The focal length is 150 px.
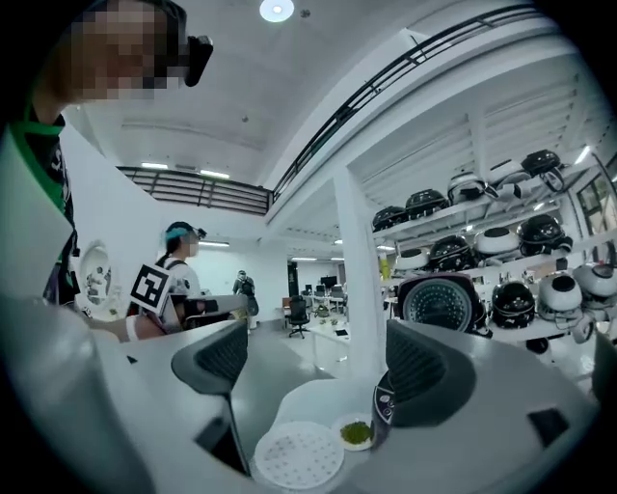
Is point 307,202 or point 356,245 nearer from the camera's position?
point 356,245

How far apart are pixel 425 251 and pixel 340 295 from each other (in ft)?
16.146

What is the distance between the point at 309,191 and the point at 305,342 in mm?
3388

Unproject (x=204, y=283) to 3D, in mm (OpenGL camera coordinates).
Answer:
(-2947, -844, -3453)

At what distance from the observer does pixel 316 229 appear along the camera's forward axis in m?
4.029

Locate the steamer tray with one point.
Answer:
[298, 454]

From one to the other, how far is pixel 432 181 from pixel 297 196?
231.9cm

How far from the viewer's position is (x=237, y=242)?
4.230 meters

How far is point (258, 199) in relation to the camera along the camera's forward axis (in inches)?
140.48

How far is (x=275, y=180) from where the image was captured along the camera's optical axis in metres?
4.887

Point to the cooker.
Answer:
(384, 407)

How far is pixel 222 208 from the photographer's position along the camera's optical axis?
2971mm

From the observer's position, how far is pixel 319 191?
1.882 m

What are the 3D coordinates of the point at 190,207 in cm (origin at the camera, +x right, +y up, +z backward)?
(-261.8, 96.3, -254.1)

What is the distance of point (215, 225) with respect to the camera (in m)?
2.986

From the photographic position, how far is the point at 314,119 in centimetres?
281.3

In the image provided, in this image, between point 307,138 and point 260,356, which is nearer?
point 260,356

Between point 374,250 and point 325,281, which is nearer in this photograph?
point 374,250

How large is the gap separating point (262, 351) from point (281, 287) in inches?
95.24
